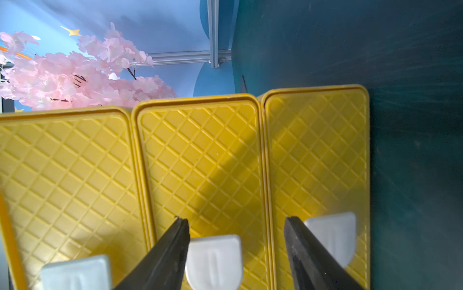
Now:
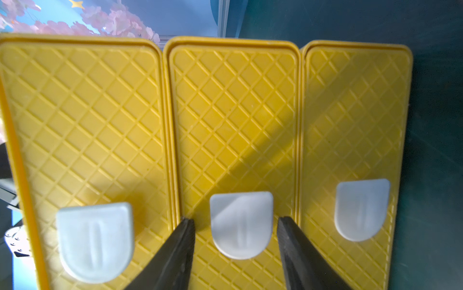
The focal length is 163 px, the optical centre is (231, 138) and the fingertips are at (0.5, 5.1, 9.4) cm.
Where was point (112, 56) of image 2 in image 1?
[85, 124]
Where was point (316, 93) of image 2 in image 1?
[277, 136]
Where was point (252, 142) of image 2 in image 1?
[220, 187]
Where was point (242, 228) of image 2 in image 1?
[213, 270]
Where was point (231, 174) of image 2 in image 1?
[203, 218]
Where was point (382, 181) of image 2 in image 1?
[348, 214]
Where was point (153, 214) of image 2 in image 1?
[131, 261]
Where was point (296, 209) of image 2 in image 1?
[269, 245]
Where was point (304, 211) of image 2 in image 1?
[277, 245]
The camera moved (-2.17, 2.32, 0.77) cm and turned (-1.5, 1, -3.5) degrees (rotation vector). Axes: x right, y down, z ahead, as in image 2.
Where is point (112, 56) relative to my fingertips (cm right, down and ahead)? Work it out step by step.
Match in image 1: (85, 124)
Lens distortion: small
With the camera's turn undone = (85, 124) rotated by (1.5, -1, 3.5) degrees = (81, 110)
Shift in y = 110 − 56 = 54 px
Pixels from centre = 110 − 138 = -28 px
Depth = (focal length × move down − pixels from centre × move ahead) ÷ shift = (163 × 2.32 − (-28) × 0.77) ÷ 54 = (378.16 − (-21.56)) ÷ 54 = 399.72 ÷ 54 = 7.4 cm
Right of the camera ≈ -5.4 cm
Down from the camera ≈ -3.4 cm
Offset = (right, down, depth) − fingertips = (-5.4, -3.4, 7.4) − (0.5, 5.1, 9.4) = (-5.9, -8.5, -2.0) cm
If I closed now, would that point be between the fingertips? no
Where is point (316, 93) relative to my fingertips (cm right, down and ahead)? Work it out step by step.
Match in image 1: (277, 136)
Lens distortion: small
With the camera's turn undone = (277, 136) rotated by (1.5, -1, 3.5) degrees = (274, 134)
Shift in x = 274 − 316 = -42 px
Pixels from centre = 274 − 231 = 43 px
Depth = (focal length × move right − pixels from centre × move ahead) ÷ shift = (163 × (-2.17) − 43 × 0.77) ÷ (-42) = (-353.71 − 33.11) ÷ (-42) = -386.82 ÷ (-42) = 9.2 cm
Right of the camera ≈ 4.8 cm
Down from the camera ≈ -2.3 cm
Offset = (right, down, depth) − fingertips = (4.8, -2.3, 9.2) − (0.5, 5.1, 9.4) = (4.3, -7.4, -0.2) cm
If I closed now, would that point be between the fingertips? no
